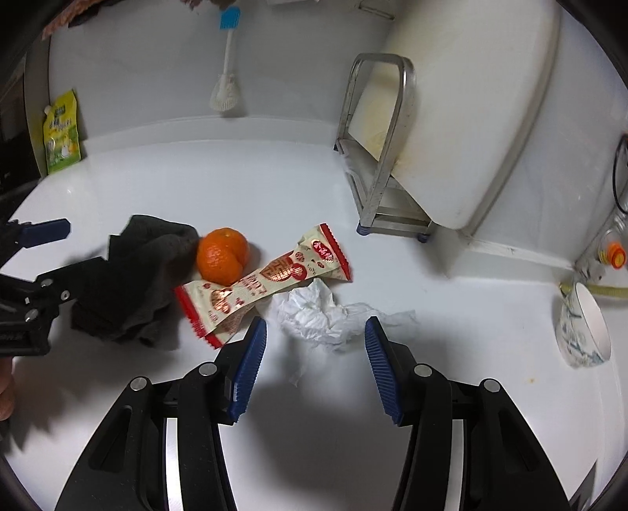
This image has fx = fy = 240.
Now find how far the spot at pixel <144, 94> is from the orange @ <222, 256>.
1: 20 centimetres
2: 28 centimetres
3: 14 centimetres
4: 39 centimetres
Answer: 4
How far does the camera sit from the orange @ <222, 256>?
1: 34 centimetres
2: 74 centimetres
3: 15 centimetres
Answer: 3
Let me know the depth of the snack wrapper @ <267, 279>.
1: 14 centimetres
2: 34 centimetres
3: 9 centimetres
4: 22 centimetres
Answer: 1
